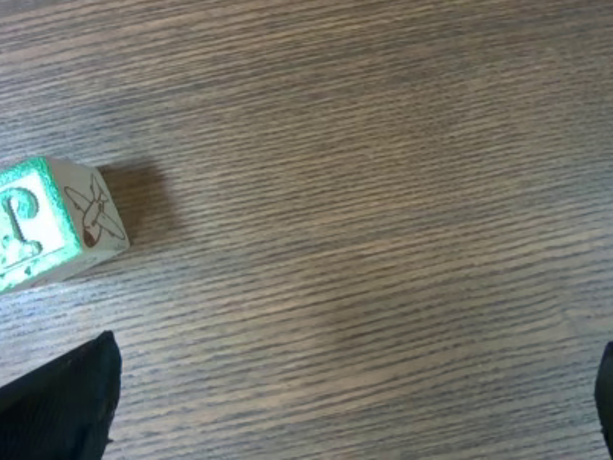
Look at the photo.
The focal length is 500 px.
[INFO] range to the green-faced cube seen at x=35, y=222 from gripper tips: 0.098 m
